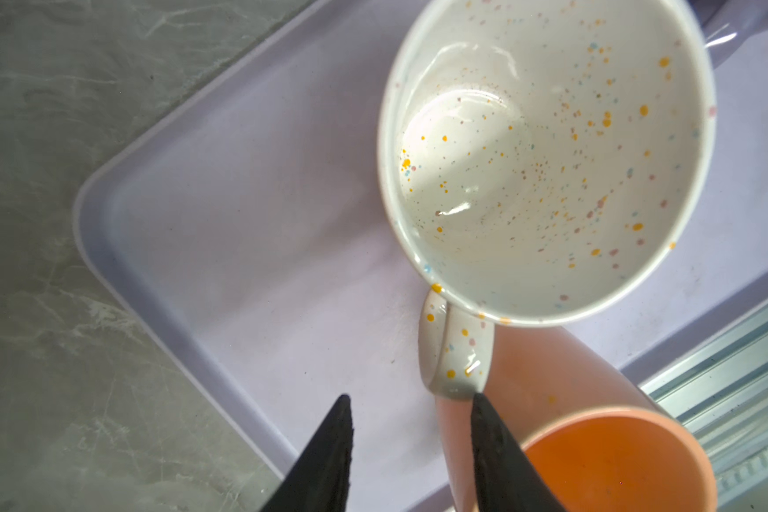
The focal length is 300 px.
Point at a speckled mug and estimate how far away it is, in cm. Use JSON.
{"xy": [577, 132], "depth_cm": 12.0}
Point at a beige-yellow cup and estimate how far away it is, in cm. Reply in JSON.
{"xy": [541, 384], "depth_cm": 10.5}
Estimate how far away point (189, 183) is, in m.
0.157
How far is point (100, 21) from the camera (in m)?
0.143
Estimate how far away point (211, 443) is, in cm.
19.0
